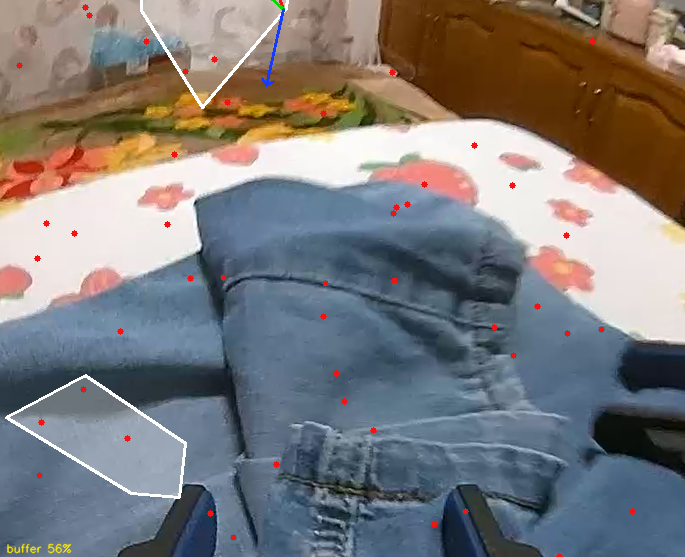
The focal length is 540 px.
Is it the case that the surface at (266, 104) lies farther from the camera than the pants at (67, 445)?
yes

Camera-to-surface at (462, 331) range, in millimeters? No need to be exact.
184 millimeters

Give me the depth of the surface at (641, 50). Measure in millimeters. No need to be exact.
1300 millimeters

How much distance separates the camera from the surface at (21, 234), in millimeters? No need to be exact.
275 millimeters

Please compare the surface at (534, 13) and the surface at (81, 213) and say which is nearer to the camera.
the surface at (81, 213)

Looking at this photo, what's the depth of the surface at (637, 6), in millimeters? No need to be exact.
1295 millimeters

